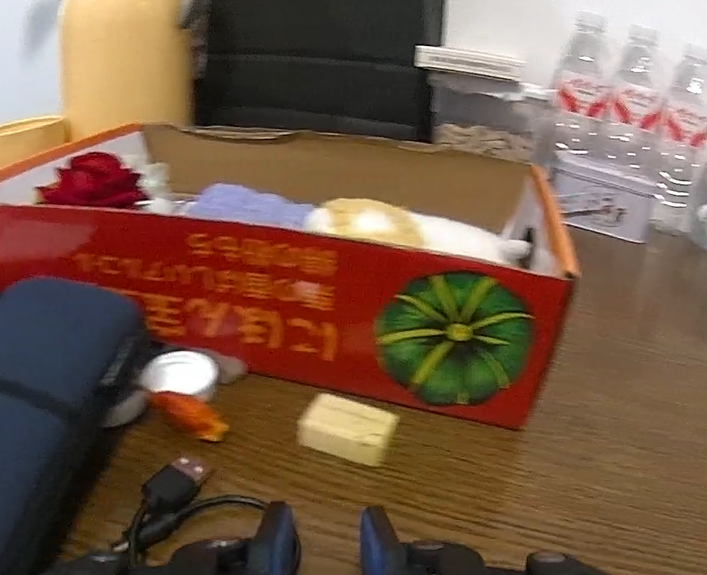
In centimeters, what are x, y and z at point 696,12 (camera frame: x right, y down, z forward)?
(40.1, -34.6, 50.4)

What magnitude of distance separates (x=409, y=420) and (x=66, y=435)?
0.133m

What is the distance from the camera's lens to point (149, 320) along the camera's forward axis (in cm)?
24.0

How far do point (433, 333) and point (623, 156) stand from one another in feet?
1.546

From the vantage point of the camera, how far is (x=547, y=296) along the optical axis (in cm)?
19.2

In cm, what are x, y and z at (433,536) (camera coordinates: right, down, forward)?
(2.7, 8.1, 16.7)

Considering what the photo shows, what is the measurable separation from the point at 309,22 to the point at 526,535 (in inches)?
21.60

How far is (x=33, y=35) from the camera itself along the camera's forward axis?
78.6cm

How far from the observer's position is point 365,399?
9.04 inches

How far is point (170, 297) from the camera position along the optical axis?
23.2 cm

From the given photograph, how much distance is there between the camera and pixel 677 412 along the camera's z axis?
24.6cm

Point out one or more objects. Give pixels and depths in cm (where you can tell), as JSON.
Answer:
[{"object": "black USB cable", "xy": [175, 499]}, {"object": "white round lid", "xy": [179, 376], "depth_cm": 21.7}, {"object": "red cardboard box", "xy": [264, 315], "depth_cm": 22.4}, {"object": "pale yellow block", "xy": [348, 429], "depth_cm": 19.4}, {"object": "plush toy", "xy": [384, 225], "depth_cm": 26.4}, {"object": "lavender cloth", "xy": [253, 203], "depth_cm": 34.9}]

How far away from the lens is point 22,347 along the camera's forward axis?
176mm

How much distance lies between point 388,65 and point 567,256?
0.402m

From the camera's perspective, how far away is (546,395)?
0.248 metres

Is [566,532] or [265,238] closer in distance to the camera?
[566,532]

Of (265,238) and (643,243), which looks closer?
(265,238)

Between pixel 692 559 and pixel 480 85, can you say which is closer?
pixel 692 559
